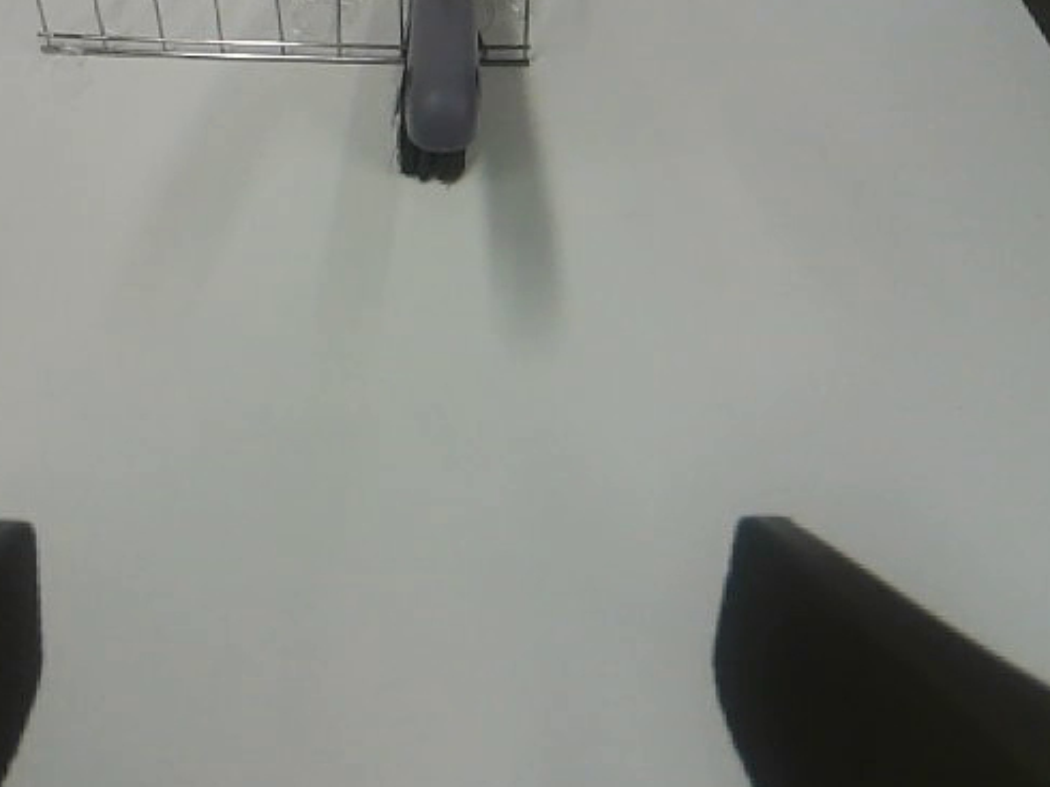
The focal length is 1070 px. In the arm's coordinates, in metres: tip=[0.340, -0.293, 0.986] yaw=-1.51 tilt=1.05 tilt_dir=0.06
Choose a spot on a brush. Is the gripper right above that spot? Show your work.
Brush: at (440, 7)
Going straight down, the gripper lands: below the picture
Offset right in the picture ≈ 0.037 m
Offset up in the picture ≈ 0.370 m
Picture right, in the arm's axes = (cos(yaw), sin(yaw)) = (cos(-1.51), sin(-1.51)) = (0.061, -0.998)
Picture up, in the arm's axes = (-sin(yaw), cos(yaw)) = (0.998, 0.061)
Move = offset right × picture right + offset up × picture up = 0.037 × (0.061, -0.998) + 0.370 × (0.998, 0.061) = (0.372, -0.014) m
Goal = tip + move = (0.340, -0.293) + (0.372, -0.014) = (0.712, -0.307) m
Distance to move = √(0.372² + (-0.014)²) = 0.372 m
Lined up (within 0.02 m)? 0.372 ≥ 0.02, so no
